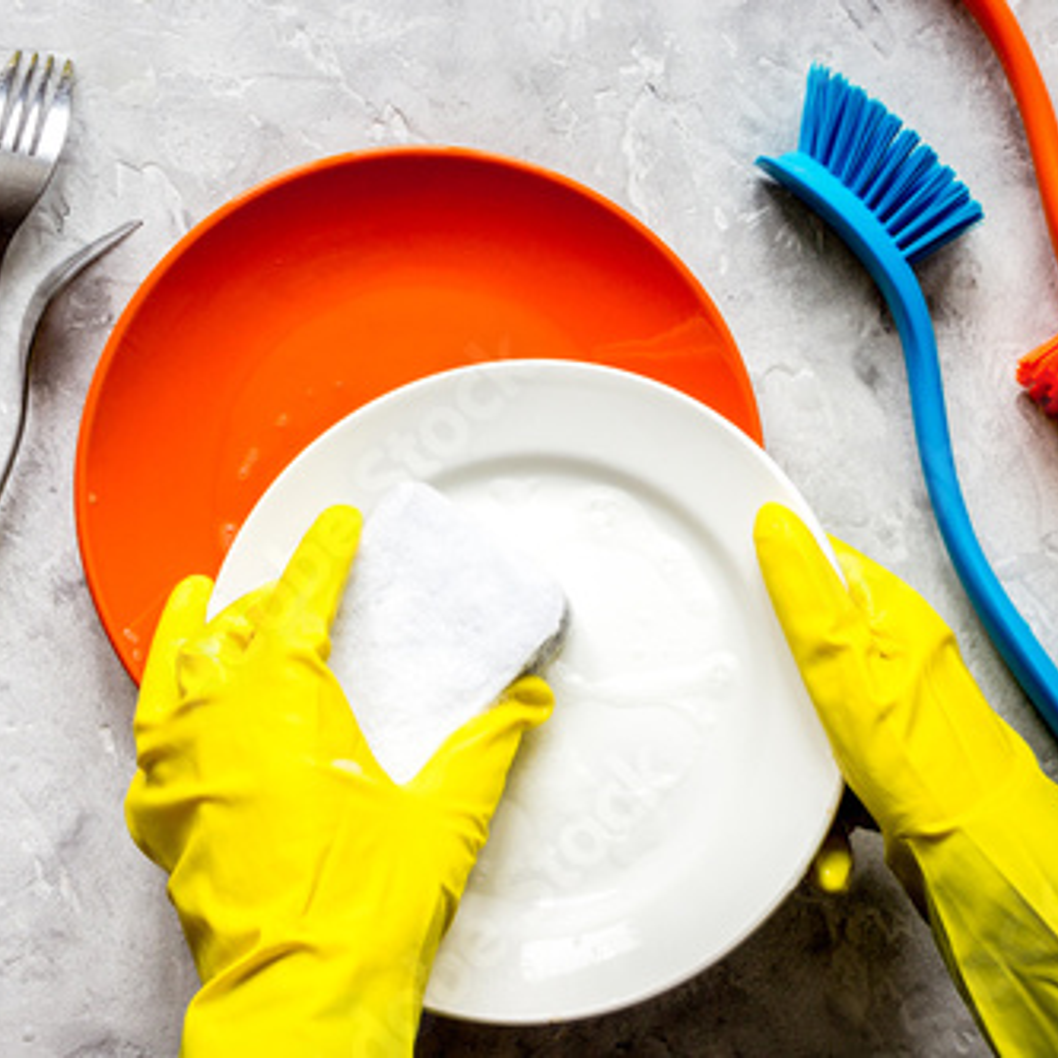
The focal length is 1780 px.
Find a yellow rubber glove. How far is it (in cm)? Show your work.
Location: (303, 821)
Edge pixels: (265, 592), (341, 1050)
Size in pixels = √((341 - 265)² + (1050 - 592)²) = 464 px
Actual size ≈ 13.6 cm
Depth = focal length × actual size / size in pixels = 1780 × 13.6 / 464 = 52.2 cm
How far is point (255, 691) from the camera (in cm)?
52.6
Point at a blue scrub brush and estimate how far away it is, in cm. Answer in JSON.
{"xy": [894, 239], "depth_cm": 60.1}
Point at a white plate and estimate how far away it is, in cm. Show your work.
Location: (633, 678)
Edge pixels: (525, 366), (678, 983)
Size in pixels = √((678 - 525)² + (983 - 366)²) = 636 px
Actual size ≈ 19.4 cm
Depth = focal length × actual size / size in pixels = 1780 × 19.4 / 636 = 54.3 cm
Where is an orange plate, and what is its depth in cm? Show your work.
Location: (354, 338)
Edge pixels: (81, 459), (640, 223)
Size in pixels = √((640 - 81)² + (459 - 223)²) = 607 px
Actual size ≈ 20.0 cm
Depth = focal length × actual size / size in pixels = 1780 × 20.0 / 607 = 58.6 cm
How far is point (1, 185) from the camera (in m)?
0.604
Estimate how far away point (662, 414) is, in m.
0.539
